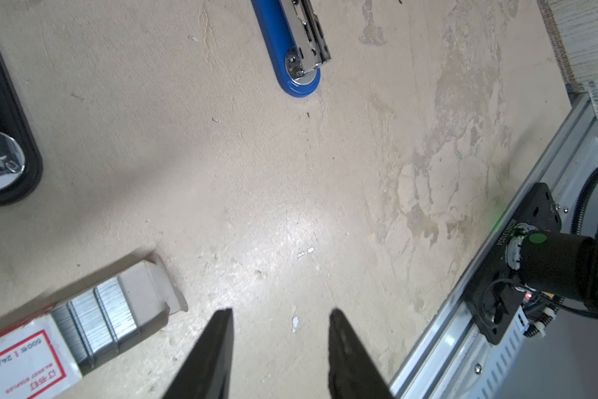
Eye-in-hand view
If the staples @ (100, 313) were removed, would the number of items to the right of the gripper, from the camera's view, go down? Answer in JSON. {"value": "no"}
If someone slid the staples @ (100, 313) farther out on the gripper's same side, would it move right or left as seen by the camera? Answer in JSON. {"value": "left"}
